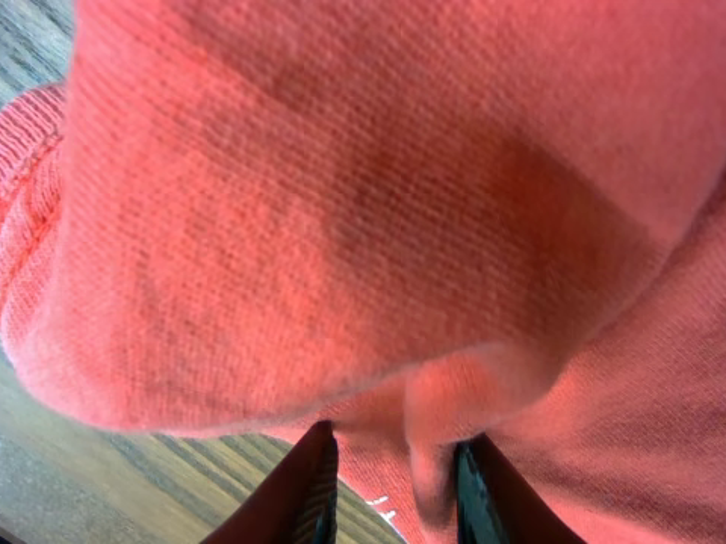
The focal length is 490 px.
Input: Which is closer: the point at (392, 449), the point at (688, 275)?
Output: the point at (688, 275)
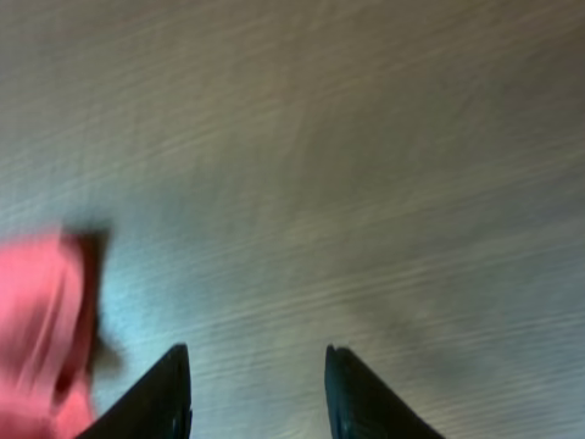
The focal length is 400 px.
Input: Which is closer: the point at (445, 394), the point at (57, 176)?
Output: the point at (445, 394)
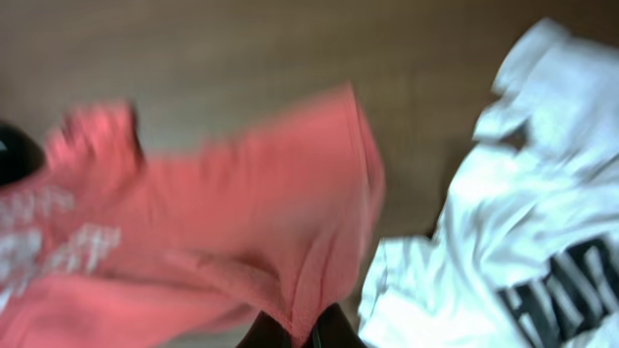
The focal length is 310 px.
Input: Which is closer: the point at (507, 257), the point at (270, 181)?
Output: the point at (507, 257)
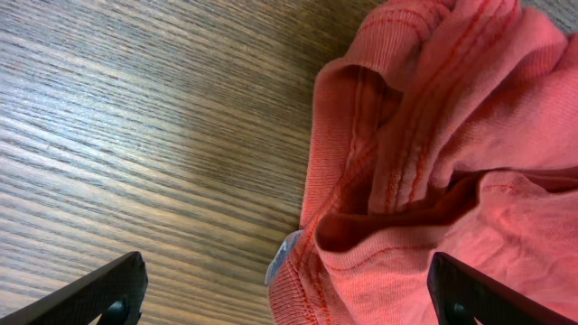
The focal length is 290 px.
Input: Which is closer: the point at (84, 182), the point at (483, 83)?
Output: the point at (483, 83)
